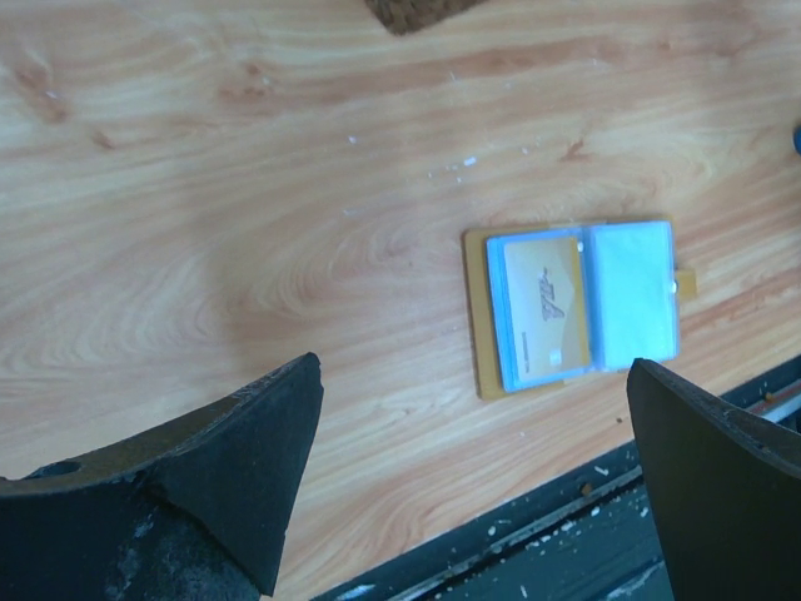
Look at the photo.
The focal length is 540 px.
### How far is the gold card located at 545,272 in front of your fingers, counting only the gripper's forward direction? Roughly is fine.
Around 0.15 m forward.

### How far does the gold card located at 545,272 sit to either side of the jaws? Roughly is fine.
Something like 0.04 m to the right.

